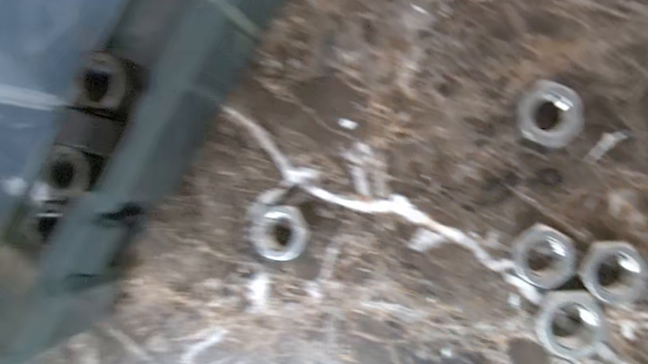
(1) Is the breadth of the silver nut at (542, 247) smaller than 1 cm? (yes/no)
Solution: No.
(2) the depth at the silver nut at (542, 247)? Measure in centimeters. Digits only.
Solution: 18.5
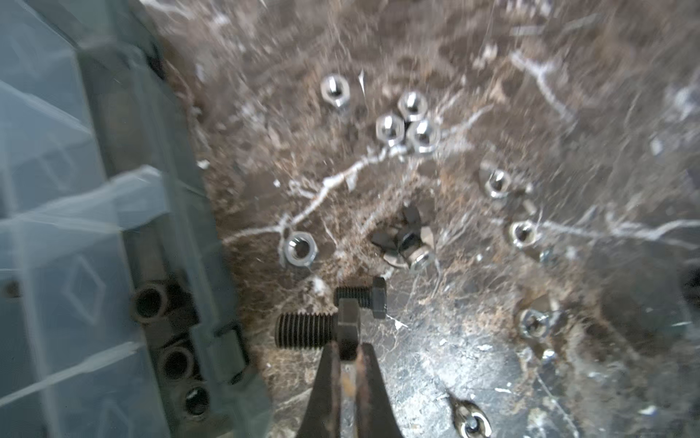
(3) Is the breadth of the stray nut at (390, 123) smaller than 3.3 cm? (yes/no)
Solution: Yes.
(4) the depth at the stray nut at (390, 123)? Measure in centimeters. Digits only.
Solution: 18.5
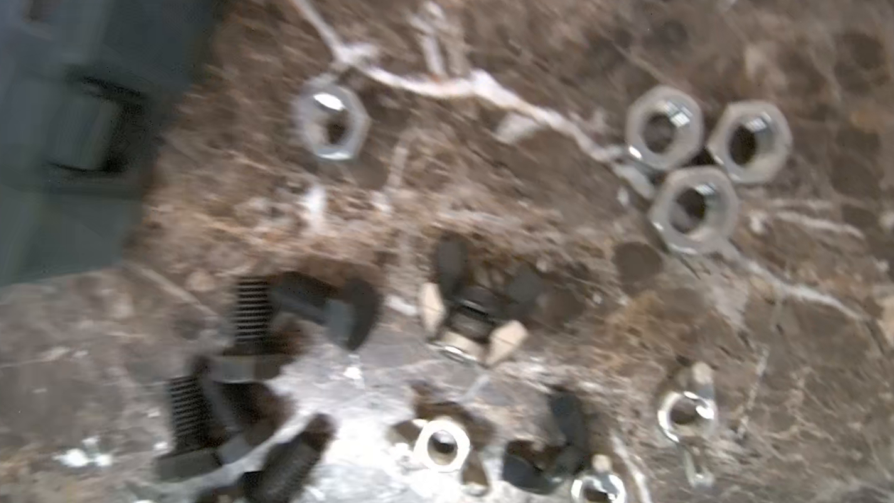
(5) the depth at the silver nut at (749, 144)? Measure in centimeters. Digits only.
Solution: 13.1
